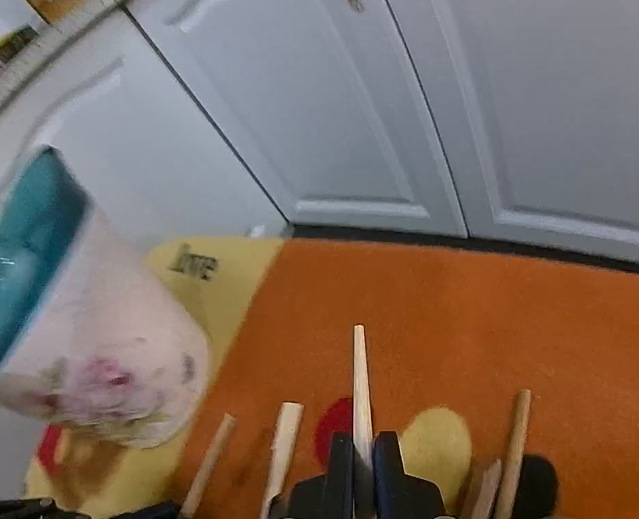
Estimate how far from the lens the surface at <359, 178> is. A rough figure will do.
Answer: 81 centimetres
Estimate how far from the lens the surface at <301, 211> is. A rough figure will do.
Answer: 98 centimetres
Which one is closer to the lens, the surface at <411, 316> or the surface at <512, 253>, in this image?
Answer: the surface at <411, 316>
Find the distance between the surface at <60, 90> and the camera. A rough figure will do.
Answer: 57 centimetres
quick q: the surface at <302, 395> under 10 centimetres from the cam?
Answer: no
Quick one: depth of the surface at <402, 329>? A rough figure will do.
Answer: 19 centimetres
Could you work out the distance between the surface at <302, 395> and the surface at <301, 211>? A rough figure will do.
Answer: 81 centimetres
